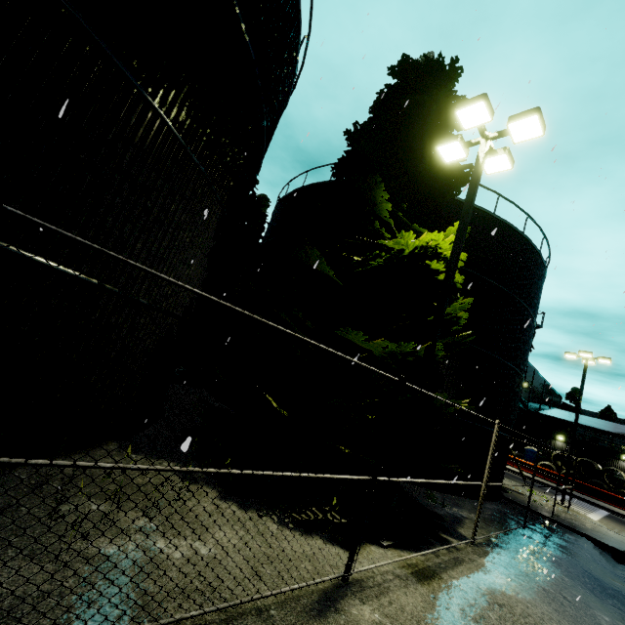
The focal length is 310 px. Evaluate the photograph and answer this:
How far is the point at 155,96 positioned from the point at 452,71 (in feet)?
38.2

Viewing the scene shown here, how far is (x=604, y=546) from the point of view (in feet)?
41.5

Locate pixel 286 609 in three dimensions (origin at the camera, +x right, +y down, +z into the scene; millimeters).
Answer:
(-309, 3550, 3730)

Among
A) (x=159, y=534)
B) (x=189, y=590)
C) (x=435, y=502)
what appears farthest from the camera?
(x=435, y=502)

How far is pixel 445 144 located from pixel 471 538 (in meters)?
10.4

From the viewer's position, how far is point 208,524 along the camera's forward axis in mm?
4883

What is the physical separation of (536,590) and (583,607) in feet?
4.14

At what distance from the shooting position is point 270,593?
373 cm

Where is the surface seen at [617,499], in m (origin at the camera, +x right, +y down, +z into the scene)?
(29.10, 17.83, 29.80)

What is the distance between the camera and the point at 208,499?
5648mm

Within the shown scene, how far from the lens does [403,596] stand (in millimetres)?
4840

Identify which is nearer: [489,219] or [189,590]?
[189,590]

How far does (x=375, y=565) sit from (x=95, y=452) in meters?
5.43

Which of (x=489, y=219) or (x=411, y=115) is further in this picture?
(x=489, y=219)

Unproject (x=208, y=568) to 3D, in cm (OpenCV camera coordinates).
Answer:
(-132, 324, 396)

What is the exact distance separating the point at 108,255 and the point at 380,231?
324 inches

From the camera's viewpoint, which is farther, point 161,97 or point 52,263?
point 161,97

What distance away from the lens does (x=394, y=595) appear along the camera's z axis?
4762 millimetres

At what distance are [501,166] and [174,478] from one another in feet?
36.5

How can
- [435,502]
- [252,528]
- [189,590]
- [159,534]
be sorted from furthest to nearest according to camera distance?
[435,502] → [252,528] → [159,534] → [189,590]

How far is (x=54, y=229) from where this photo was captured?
7.18 feet

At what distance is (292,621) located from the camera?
3.59 metres

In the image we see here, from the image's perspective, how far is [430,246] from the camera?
7984 mm
